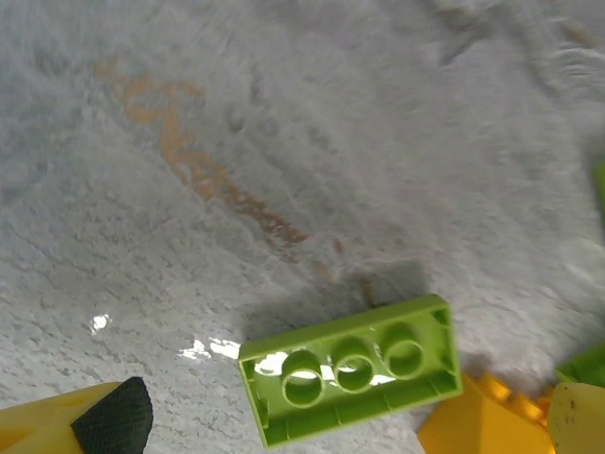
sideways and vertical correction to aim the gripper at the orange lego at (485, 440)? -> Right 4.2 centimetres; down 3.2 centimetres
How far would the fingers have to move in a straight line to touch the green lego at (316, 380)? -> 3.5 centimetres
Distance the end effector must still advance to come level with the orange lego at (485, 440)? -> 1.7 centimetres
